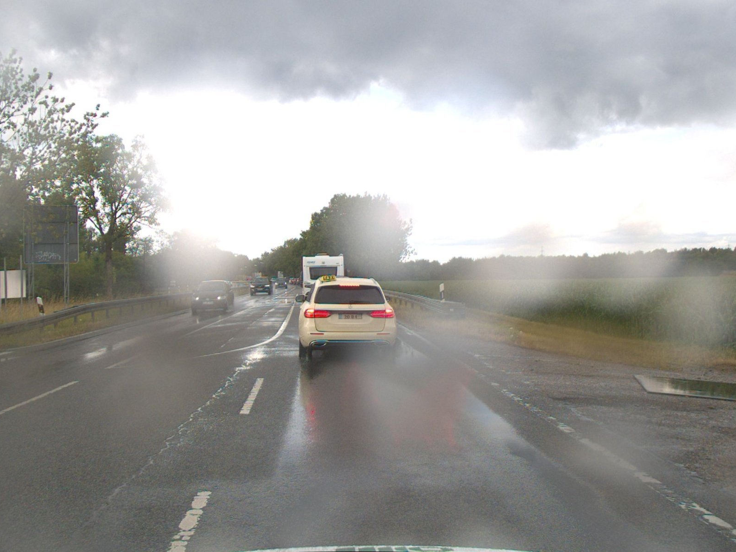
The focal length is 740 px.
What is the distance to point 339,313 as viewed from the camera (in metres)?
12.9

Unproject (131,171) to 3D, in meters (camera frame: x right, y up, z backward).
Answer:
(-15.80, 6.65, -49.35)

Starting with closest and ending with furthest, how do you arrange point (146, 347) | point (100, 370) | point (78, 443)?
point (78, 443)
point (100, 370)
point (146, 347)

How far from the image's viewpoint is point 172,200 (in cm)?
4733

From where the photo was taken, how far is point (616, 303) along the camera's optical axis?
2711 centimetres

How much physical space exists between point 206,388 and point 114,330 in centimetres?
1465

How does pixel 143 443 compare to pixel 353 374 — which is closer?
pixel 143 443

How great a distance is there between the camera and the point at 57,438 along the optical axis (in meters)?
7.04

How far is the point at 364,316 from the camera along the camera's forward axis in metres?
13.2

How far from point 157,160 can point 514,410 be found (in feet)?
141

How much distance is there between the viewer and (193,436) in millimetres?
6983

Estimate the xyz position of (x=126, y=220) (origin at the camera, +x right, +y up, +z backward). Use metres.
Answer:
(-16.61, 3.65, -50.77)

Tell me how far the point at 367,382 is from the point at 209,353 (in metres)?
5.45

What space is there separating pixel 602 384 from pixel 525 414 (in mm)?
3170

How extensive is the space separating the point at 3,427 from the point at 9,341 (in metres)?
12.7

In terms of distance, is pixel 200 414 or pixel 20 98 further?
pixel 20 98

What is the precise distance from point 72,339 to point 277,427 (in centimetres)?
1466

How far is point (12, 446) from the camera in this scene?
21.9 ft

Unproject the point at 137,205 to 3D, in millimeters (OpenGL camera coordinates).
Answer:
(-15631, 4554, -49983)

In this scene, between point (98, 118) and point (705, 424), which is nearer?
point (705, 424)

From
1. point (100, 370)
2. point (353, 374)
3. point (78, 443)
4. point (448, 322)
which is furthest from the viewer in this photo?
point (448, 322)

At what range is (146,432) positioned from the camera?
7.35m

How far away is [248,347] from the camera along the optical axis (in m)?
16.4
